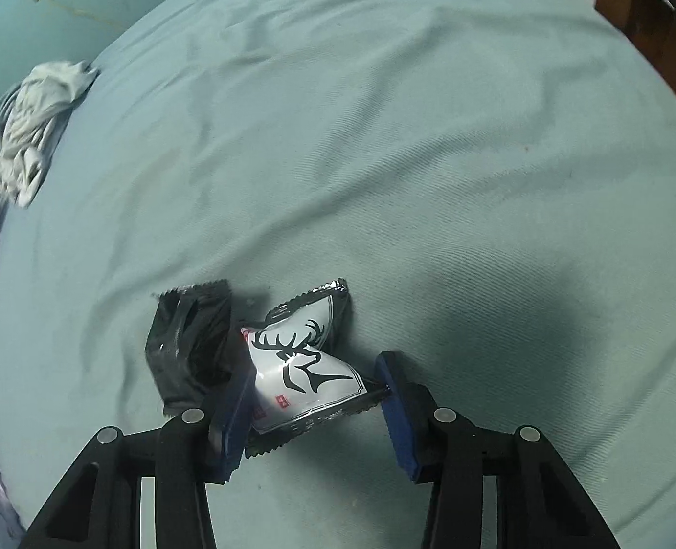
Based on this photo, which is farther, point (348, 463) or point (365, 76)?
point (365, 76)

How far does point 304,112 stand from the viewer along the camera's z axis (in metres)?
0.153

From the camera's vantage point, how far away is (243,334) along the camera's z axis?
108 mm

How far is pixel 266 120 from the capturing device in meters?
0.159

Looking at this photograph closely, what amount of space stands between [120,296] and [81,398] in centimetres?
9.2

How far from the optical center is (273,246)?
138mm

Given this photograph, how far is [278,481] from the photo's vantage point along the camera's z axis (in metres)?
0.112

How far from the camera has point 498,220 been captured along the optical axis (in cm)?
11.8

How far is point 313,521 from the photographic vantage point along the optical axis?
0.342 ft

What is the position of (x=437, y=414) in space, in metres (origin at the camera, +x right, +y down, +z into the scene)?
(0.029, 0.040, 0.077)

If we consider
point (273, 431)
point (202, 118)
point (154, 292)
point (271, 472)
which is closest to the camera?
point (273, 431)

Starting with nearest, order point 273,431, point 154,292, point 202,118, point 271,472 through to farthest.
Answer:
1. point 273,431
2. point 271,472
3. point 154,292
4. point 202,118

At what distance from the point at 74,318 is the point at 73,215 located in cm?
10.4

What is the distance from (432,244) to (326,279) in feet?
0.155

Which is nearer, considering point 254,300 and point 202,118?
point 254,300

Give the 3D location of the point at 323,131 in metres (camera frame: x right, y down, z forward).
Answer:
(-0.007, -0.075, 0.147)

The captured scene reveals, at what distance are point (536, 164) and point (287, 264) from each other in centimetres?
13.1

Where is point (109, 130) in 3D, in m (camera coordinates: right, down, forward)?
(-0.229, -0.151, 0.216)

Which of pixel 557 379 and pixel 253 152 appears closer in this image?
pixel 557 379

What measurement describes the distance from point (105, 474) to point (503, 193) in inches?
6.84

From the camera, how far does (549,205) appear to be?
0.372ft

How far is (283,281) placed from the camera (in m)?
0.133

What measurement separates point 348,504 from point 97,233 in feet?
0.796
